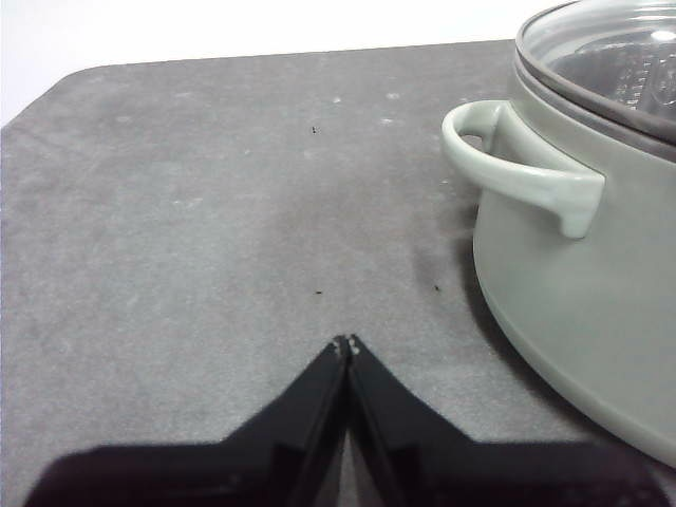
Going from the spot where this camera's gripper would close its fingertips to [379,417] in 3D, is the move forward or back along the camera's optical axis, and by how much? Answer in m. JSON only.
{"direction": "back", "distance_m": 0.037}

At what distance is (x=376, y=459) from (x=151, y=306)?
0.25m

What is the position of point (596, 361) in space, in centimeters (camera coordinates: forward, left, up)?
(18.4, -9.6, -4.1)

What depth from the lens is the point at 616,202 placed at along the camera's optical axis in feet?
0.51

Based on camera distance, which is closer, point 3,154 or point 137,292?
point 137,292

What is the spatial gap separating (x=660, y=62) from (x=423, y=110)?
270 mm

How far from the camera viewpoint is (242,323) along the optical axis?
0.922ft

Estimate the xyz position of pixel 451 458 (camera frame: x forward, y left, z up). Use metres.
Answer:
(0.055, -0.012, -0.023)

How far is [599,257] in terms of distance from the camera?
0.550ft

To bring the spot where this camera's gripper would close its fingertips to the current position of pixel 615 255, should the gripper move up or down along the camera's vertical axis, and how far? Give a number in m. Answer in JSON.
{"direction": "up", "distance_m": 0.029}

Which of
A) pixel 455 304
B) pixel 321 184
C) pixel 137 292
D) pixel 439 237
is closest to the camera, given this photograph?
pixel 455 304

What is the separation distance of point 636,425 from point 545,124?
118 mm

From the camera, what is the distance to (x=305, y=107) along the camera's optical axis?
0.55 meters

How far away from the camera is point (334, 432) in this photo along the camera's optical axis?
0.10 m

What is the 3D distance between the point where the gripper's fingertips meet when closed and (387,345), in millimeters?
143

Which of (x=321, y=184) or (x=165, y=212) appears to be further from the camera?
(x=321, y=184)

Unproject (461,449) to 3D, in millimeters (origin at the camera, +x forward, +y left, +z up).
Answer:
(56, -13, -23)

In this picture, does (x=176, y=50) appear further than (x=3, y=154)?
Yes

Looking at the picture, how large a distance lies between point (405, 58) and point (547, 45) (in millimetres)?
458

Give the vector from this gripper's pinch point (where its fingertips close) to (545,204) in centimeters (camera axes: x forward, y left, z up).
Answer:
(4.0, -6.6, 4.7)

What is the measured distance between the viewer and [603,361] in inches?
7.15

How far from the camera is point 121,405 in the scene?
241mm

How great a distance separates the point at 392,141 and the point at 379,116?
2.37 inches

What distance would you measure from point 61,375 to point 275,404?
21.8 centimetres

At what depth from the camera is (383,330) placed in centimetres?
27.3

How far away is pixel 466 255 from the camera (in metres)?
0.32

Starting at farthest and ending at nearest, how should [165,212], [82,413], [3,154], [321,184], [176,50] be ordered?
[176,50], [3,154], [321,184], [165,212], [82,413]
